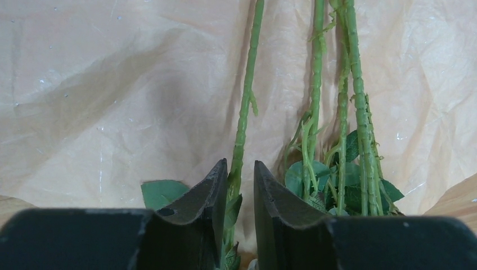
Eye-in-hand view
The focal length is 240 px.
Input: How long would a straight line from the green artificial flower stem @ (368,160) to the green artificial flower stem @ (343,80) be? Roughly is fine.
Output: Around 5 centimeters.
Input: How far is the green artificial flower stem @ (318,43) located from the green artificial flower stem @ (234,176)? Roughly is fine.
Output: Around 10 centimeters.
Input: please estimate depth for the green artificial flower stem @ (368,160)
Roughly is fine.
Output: Around 15 centimeters.
